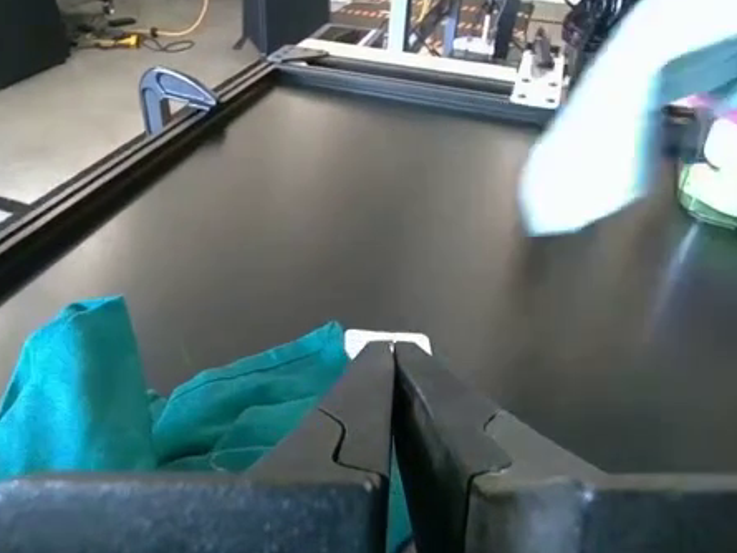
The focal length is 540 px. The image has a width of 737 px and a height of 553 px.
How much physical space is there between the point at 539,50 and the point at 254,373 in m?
0.587

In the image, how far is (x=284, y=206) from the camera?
43.0 cm

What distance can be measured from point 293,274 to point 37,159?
7.652ft

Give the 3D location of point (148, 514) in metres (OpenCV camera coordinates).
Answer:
(-0.014, 0.015, 0.034)

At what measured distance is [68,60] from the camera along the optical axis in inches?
124.21

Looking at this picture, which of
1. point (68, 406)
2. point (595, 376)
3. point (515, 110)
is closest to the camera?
point (68, 406)

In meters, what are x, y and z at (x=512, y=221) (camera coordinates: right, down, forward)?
(0.113, -0.044, 0.428)

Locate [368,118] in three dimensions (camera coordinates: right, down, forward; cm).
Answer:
(-0.1, -16.8, 57.1)

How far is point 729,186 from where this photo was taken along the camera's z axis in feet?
1.370

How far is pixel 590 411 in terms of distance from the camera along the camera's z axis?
28.7cm

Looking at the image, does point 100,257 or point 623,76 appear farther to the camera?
point 100,257

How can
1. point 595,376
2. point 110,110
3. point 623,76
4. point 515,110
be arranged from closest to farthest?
point 623,76 → point 595,376 → point 515,110 → point 110,110

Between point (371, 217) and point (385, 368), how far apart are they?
13.29 inches

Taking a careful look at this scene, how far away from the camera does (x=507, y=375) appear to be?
305 mm

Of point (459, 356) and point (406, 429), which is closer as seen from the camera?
point (406, 429)

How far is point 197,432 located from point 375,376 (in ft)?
0.593

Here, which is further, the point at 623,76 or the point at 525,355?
the point at 525,355

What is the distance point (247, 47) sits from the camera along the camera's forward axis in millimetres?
3434

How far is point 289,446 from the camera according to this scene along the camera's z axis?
64 millimetres

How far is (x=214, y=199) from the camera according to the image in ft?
1.424

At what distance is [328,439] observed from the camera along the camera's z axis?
6.5cm

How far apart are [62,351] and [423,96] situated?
1.661 feet

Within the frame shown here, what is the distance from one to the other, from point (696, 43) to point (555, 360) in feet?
0.564
